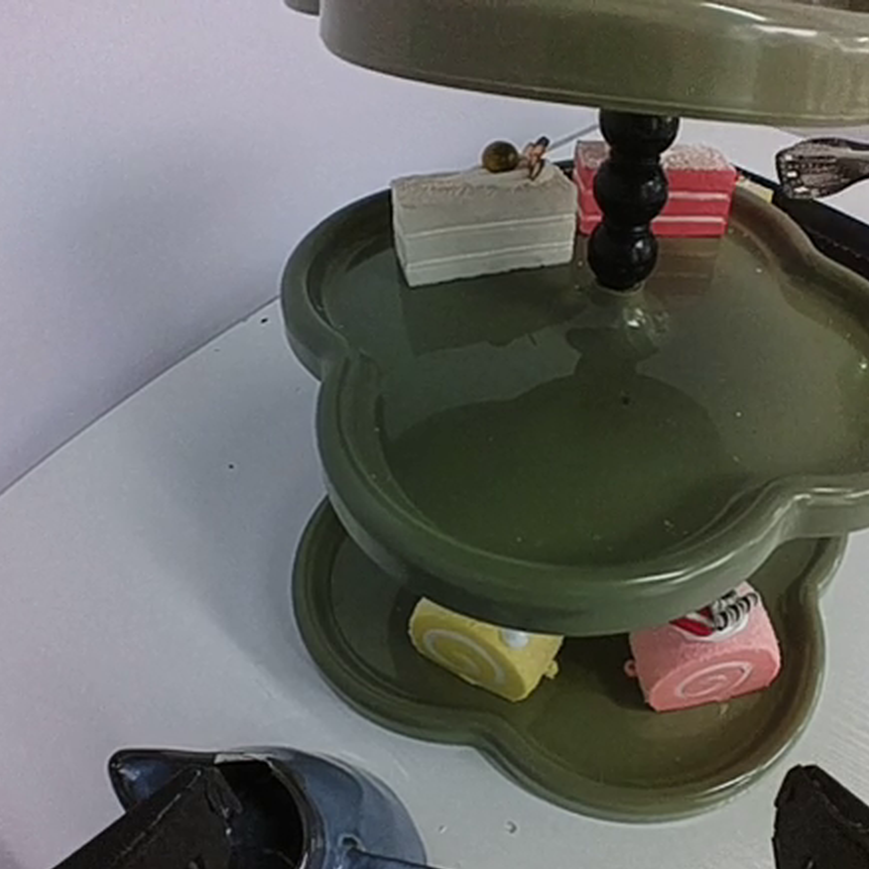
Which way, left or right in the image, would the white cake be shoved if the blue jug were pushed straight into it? right
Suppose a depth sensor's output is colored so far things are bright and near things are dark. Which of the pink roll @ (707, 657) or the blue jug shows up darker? the blue jug
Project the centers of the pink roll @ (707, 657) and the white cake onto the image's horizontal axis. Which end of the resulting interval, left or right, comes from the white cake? left
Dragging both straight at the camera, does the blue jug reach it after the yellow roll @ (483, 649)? no
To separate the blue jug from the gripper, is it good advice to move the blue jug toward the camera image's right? no
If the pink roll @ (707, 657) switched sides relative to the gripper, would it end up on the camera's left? yes
